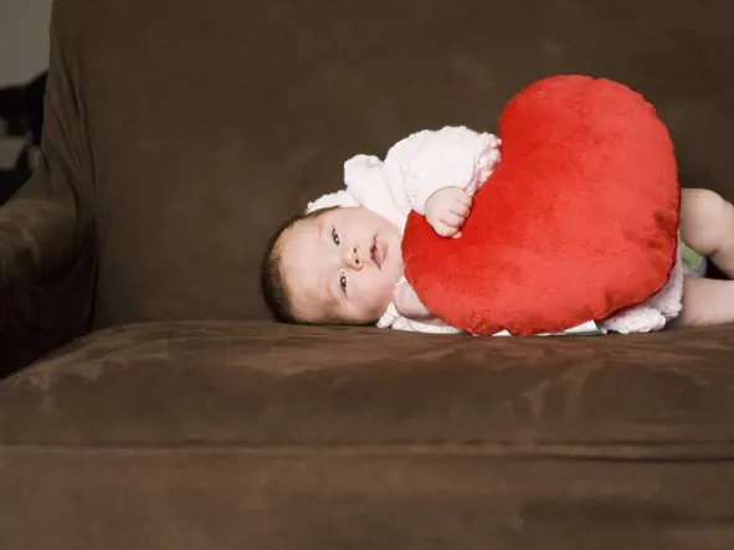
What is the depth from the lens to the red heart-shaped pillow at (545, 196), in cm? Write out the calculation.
Edges: (407, 218), (678, 218)
Actual size parallel to the image plane ~ 22.5 cm
Size in the image = 678 - 407 = 271 px
Focal length ~ 2000 px
Depth = focal length * actual size / size in the image = 2000 * 22.5 / 271 = 166.1 cm
